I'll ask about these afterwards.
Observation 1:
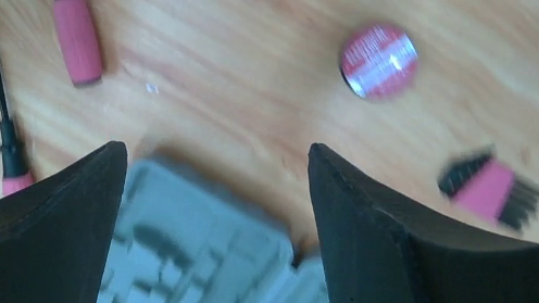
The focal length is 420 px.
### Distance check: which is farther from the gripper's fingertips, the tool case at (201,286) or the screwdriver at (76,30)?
the tool case

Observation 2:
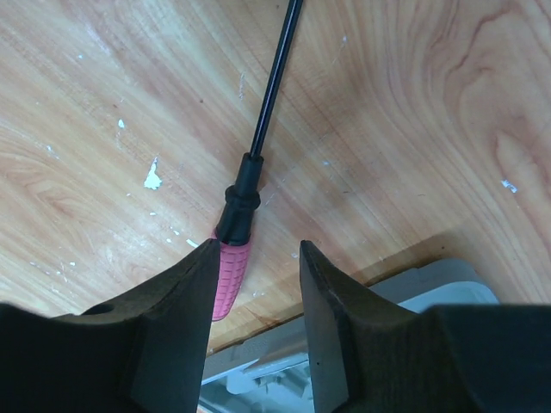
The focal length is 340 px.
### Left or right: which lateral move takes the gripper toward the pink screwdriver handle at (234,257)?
left

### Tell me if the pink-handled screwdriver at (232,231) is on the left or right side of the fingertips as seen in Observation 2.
left

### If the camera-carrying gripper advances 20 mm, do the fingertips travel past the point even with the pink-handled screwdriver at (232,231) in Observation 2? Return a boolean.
true

